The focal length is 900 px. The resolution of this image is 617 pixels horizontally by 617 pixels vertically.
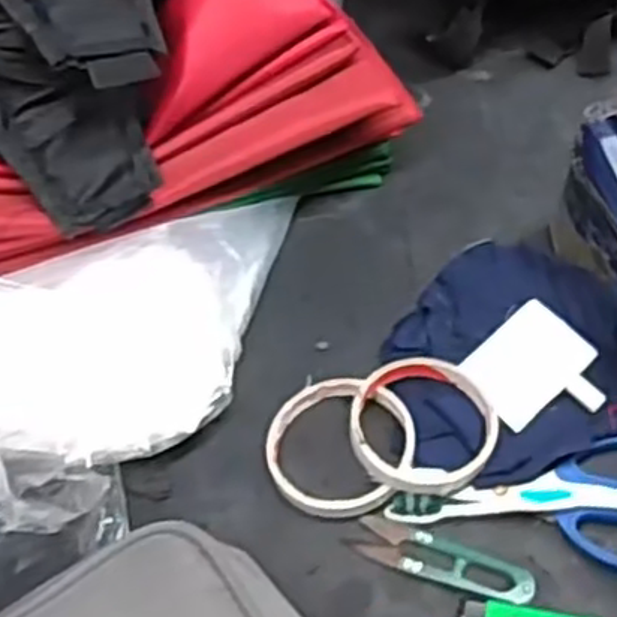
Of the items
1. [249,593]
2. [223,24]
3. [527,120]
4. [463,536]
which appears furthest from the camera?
[527,120]

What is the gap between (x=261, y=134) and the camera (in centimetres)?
56.4

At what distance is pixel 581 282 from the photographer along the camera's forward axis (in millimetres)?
545

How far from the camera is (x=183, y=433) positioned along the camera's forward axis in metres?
0.518

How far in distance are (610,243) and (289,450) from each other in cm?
22.3

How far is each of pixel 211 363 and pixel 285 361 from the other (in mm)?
46

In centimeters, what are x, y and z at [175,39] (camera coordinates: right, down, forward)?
(-7.8, -16.4, 55.8)

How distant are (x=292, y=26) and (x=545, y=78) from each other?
0.242 meters

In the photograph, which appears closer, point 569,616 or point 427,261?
point 569,616

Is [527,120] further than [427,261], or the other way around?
[527,120]

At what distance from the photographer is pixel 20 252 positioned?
537 millimetres

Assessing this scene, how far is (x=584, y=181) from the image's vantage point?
0.516 metres

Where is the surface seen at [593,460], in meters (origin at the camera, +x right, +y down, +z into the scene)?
(0.160, 0.085, 0.491)

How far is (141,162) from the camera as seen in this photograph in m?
0.564

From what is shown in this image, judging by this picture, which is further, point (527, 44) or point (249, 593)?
point (527, 44)

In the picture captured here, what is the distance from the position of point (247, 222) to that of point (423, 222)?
4.73 inches

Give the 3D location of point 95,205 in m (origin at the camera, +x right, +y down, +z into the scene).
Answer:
(-0.120, -0.061, 0.546)

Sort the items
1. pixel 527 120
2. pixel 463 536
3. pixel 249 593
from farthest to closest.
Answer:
pixel 527 120, pixel 463 536, pixel 249 593

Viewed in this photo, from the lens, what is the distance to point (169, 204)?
551mm

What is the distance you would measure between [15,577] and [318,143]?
0.290 meters

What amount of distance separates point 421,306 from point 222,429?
143 mm

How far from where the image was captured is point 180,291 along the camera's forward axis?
0.538 metres

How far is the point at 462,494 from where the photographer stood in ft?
1.613
